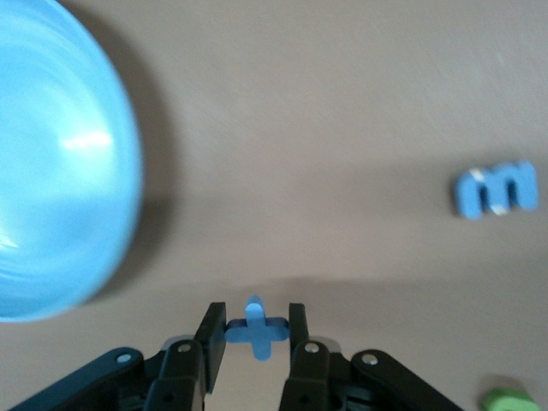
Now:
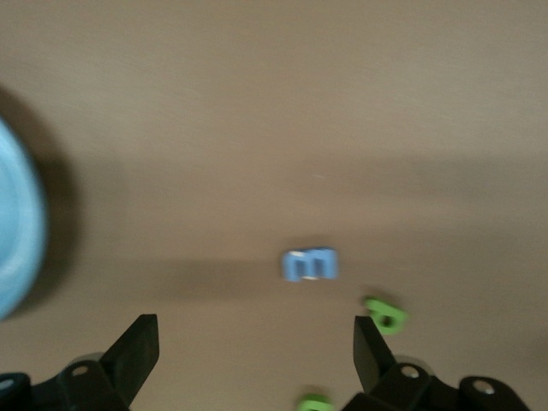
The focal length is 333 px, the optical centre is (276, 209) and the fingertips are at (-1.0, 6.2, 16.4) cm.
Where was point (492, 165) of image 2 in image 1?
out of view
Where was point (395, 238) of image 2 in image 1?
out of view
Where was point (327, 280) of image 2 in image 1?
[524, 214]
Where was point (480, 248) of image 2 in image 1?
out of view
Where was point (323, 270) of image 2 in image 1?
[517, 197]
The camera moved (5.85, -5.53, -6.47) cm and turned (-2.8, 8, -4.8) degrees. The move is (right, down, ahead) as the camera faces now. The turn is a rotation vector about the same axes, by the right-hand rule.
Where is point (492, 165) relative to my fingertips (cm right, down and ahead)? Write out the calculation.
In image 1: out of view, so can't triangulate
Estimated depth ≈ 24.1 cm
Right of the camera ≈ 15.8 cm
Down from the camera ≈ -3.2 cm
Offset = (right, down, depth) - fingertips = (15.8, -3.2, 24.1) - (-1.0, 6.2, 16.4) = (16.8, -9.4, 7.7) cm
Between the fingers? no
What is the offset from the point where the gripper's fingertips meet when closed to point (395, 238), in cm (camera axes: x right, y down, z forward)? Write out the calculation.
In image 1: out of view, so can't triangulate
Estimated depth ≈ 25.3 cm
Right of the camera = (x - centre x) * depth / focal length = (395 - 276) * 25.3 / 333 = 9.0 cm
Down from the camera = (y - centre y) * depth / focal length = (238 - 209) * 25.3 / 333 = 2.2 cm
Offset = (right, down, depth) - fingertips = (9.0, 2.2, 25.3) - (-1.0, 6.2, 16.4) = (10.0, -4.0, 8.9) cm
Between the fingers? no
